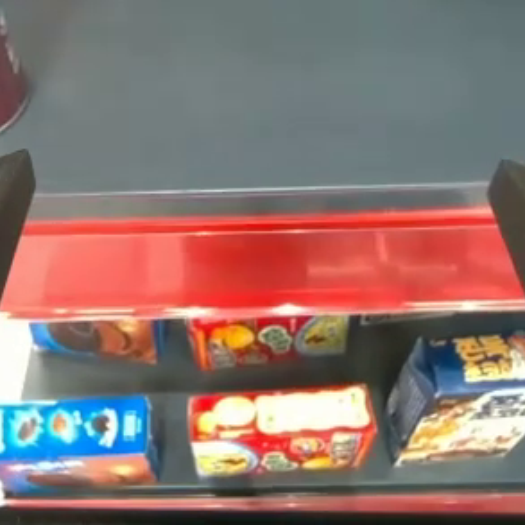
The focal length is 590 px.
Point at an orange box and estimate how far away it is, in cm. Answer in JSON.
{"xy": [269, 432], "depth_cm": 47.6}
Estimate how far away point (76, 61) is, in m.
0.270
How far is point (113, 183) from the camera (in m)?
0.219
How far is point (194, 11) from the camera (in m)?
0.291
